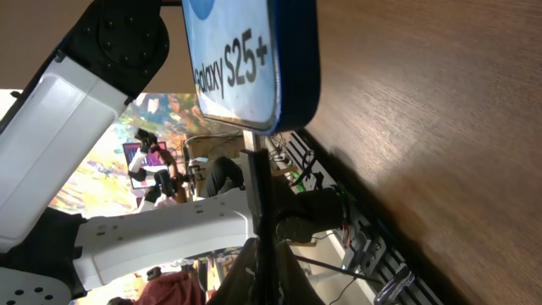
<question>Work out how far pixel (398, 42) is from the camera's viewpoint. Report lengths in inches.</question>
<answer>It's roughly 12.9 in from the lens.</answer>
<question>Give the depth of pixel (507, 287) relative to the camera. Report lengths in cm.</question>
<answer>The camera is 24.3 cm from pixel (507, 287).</answer>
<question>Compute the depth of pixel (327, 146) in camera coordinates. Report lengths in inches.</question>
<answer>I'd say 19.0 in.</answer>
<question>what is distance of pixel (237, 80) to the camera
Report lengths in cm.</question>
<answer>It's about 5.8 cm away.</answer>
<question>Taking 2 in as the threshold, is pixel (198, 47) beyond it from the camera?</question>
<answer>Yes</answer>
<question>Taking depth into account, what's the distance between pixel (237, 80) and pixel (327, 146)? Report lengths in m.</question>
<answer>Straight line: 0.439 m.</answer>
